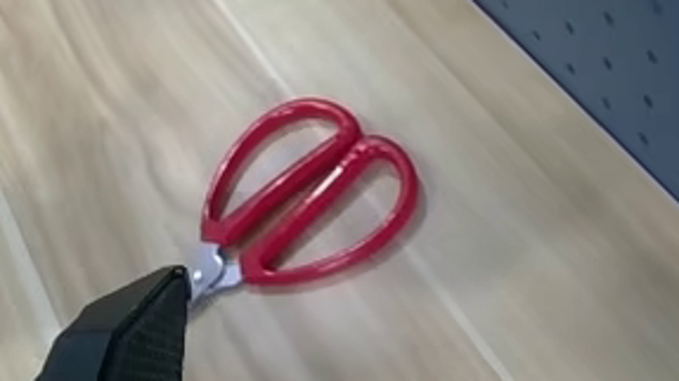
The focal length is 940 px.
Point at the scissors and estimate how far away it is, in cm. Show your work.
Location: (277, 216)
Endpoints: (203, 213), (413, 166)
Size in pixels = √((413 - 203)² + (213 - 166)²) = 215 px
Actual size ≈ 9.3 cm
Distance from the camera = focal length × actual size / size in pixels = 940 × 9.3 / 215 = 40.7 cm
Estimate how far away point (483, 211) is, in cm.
38.4
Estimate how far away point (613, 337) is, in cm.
34.6
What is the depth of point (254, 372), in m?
0.365
